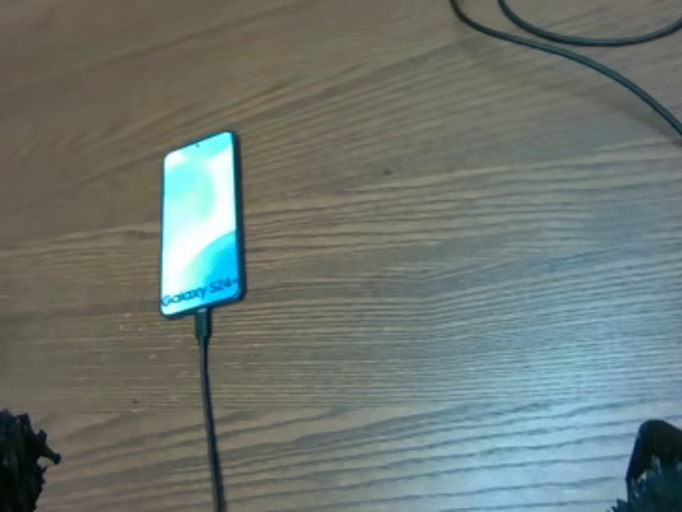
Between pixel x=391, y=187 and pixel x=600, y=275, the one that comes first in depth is pixel x=600, y=275.
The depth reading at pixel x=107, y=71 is 64 cm.
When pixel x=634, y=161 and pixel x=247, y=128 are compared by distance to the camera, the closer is pixel x=634, y=161.
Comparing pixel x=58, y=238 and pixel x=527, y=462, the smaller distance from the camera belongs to pixel x=527, y=462.
